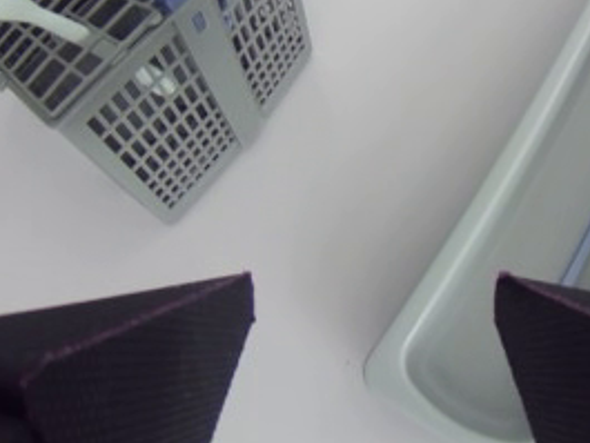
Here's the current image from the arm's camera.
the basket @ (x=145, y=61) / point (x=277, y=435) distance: 18.2 cm
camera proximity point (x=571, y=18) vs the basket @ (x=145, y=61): The basket @ (x=145, y=61)
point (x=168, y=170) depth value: 25.1 cm
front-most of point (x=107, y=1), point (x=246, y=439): Point (x=107, y=1)
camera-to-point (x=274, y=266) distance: 26.8 cm
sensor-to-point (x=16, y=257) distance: 30.6 cm
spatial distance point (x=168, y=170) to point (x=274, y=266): 7.4 cm
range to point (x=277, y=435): 23.7 cm
